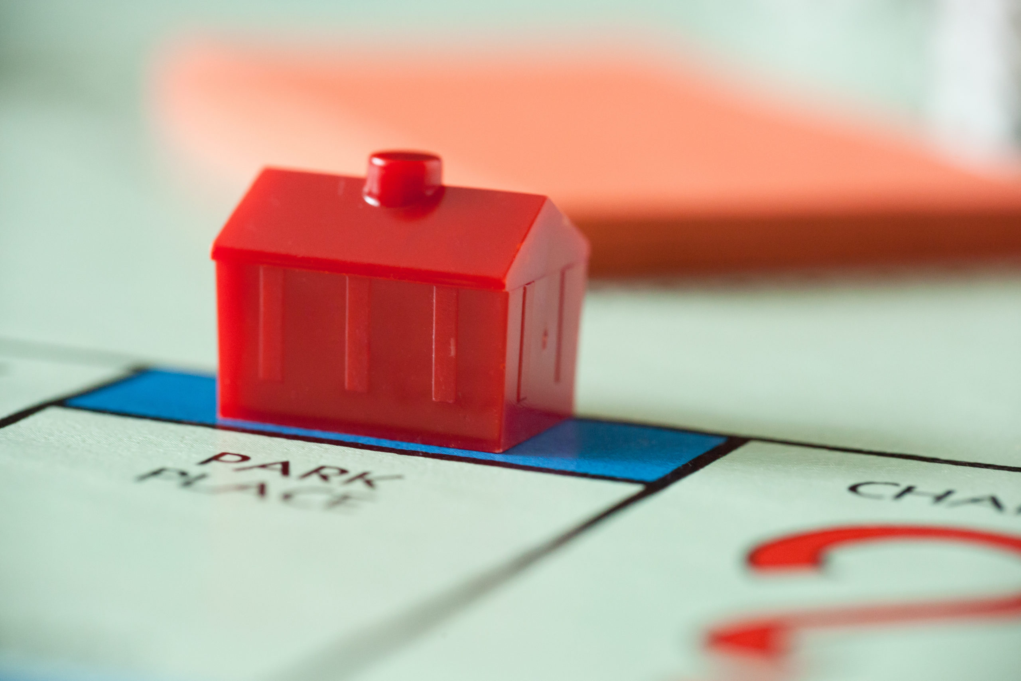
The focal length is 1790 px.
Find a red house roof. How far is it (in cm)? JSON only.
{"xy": [399, 233], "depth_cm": 11.9}
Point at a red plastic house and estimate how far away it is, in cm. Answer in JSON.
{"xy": [399, 305], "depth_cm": 11.8}
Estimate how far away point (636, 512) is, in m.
0.109
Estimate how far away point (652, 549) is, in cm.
10.4
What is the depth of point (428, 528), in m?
0.106
